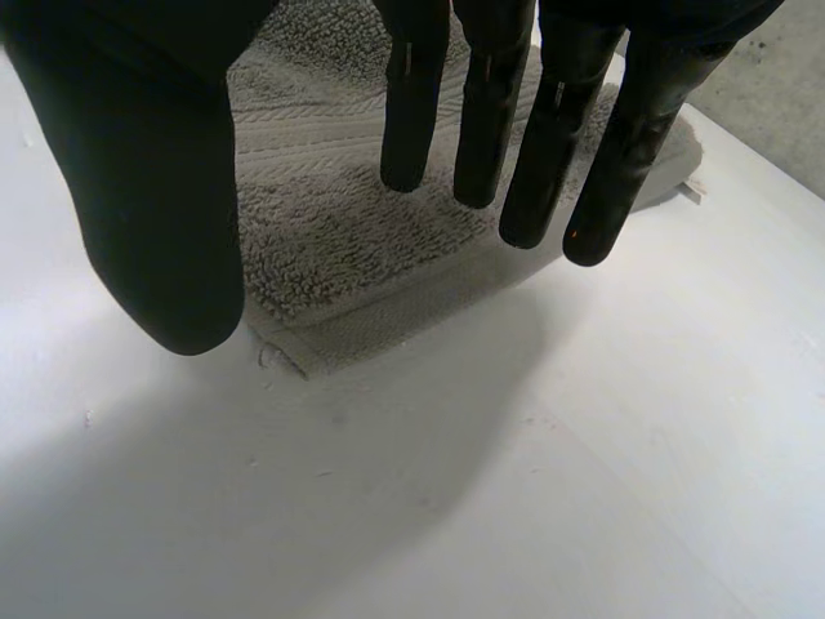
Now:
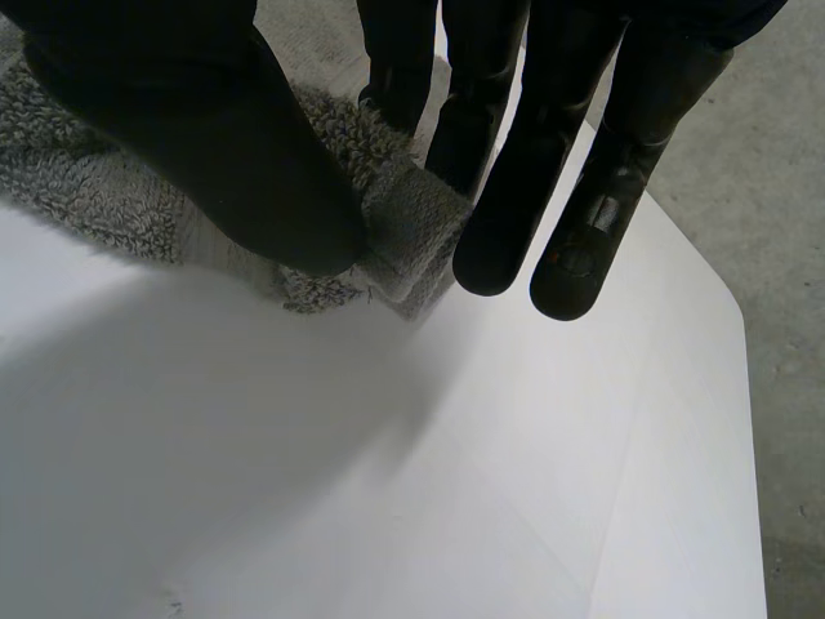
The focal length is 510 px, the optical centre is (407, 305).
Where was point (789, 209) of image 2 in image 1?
out of view
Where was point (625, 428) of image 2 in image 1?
out of view
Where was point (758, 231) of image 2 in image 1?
out of view
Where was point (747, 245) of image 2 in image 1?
out of view
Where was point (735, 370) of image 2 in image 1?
out of view
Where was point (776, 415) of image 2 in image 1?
out of view
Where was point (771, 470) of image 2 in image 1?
out of view
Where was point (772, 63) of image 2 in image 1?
out of view
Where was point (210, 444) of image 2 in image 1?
out of view
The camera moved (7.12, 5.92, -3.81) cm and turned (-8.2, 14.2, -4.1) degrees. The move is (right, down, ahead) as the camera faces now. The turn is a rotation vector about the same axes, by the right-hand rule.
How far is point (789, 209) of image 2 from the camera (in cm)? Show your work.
In image 1: out of view, so can't triangulate
Depth ≈ 56.7 cm
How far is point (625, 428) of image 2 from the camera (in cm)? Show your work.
In image 1: out of view, so can't triangulate
Depth ≈ 28.5 cm
